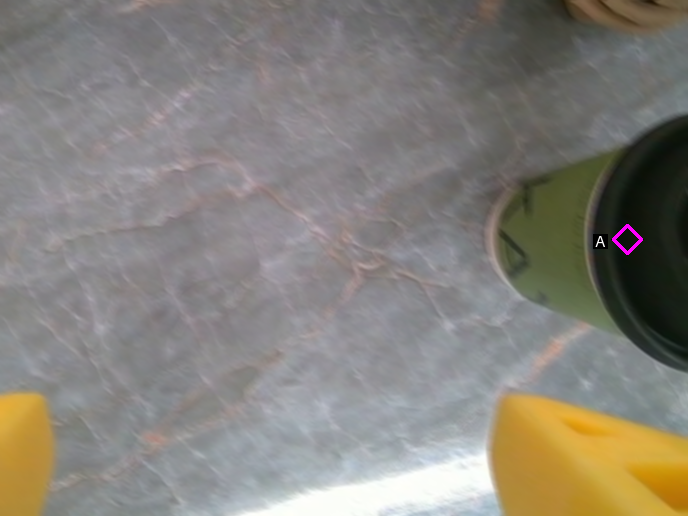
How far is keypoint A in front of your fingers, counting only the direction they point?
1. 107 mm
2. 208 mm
1.
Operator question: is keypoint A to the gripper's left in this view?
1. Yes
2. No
2.
